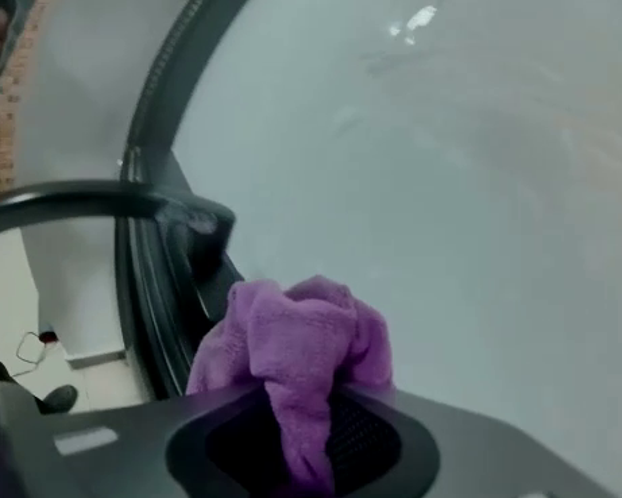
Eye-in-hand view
Depth reading at the cloth at pixel (297, 331)? Roughly is fine.
Answer: Its depth is about 3in.
If you stretched a string from the cloth at pixel (297, 331) straight to point (408, 398), how long would it be? Roughly is fine.
Answer: Around 2in, point to point.
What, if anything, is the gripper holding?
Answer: The gripper seems to be holding a bunched-up purple cloth.
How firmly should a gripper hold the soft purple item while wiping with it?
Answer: Firmly enough not to drop it
How far back from the lens is point (343, 421)? Roughly is fine.
Answer: It's roughly 3in from the lens.
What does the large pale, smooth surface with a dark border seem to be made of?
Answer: Glass
Please compute the straight-line distance between point (359, 408) and point (251, 374). Roughly is fine.
Answer: Around 2in.
